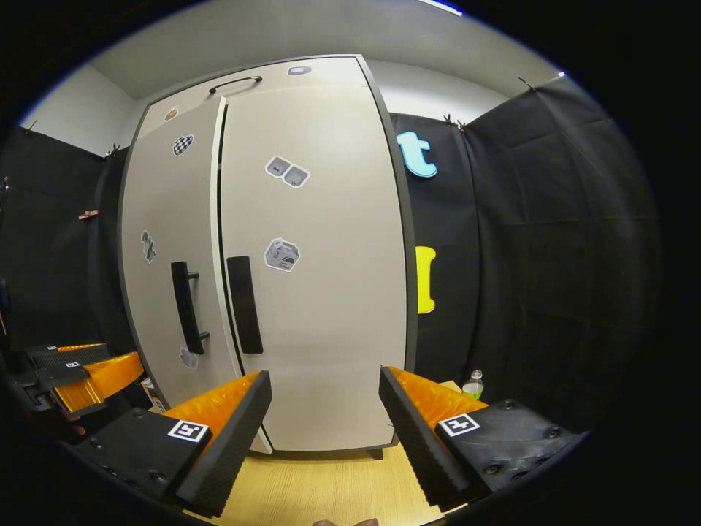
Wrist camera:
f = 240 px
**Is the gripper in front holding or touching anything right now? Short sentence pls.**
No, its jaws are open with nothing between them.

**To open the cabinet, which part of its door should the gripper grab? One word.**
Handle

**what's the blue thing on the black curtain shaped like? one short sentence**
It's shaped like a lowercase letter t.

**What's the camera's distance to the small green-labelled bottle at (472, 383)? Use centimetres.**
53.1

